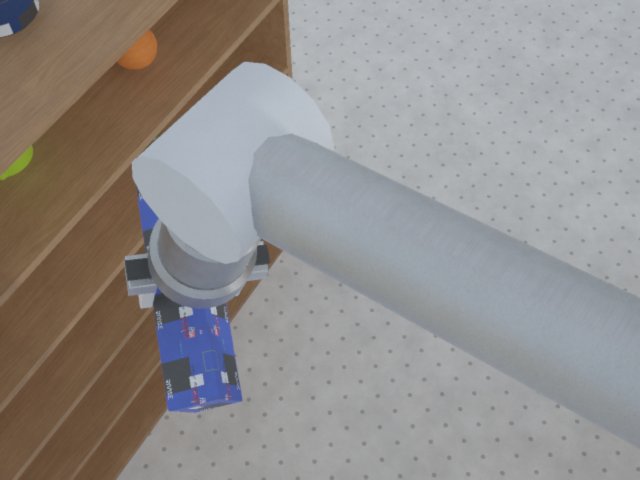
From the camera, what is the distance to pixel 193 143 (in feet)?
1.239

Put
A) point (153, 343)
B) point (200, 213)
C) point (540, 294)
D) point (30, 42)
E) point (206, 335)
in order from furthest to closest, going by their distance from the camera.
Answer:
point (153, 343), point (30, 42), point (206, 335), point (200, 213), point (540, 294)

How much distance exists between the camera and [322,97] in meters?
1.870

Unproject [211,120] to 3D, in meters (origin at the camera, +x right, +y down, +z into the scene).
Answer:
(-0.052, -0.058, 0.385)

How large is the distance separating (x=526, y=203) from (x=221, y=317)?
1195 mm

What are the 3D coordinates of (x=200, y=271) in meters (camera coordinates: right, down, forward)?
(-0.073, 0.019, 0.489)

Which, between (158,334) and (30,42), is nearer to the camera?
(158,334)

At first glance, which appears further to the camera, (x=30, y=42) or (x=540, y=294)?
(x=30, y=42)

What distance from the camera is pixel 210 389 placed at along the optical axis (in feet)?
1.919

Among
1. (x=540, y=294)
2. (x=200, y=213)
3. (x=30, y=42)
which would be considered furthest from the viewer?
(x=30, y=42)

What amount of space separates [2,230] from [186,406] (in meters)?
0.453

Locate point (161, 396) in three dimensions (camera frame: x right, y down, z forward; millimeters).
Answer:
(-289, 285, 1457)

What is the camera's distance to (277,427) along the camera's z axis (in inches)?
56.51

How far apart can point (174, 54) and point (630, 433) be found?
0.893 meters

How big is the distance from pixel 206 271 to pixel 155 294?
0.470ft

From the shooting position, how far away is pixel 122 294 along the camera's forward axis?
1.226 m

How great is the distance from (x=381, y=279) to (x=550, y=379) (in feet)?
0.269

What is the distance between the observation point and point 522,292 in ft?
1.063

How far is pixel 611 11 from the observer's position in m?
2.017

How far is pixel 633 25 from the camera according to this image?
1.988m

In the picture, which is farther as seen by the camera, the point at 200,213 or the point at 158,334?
the point at 158,334

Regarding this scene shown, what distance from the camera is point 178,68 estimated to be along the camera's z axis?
3.497ft

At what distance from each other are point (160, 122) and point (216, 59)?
0.128 meters
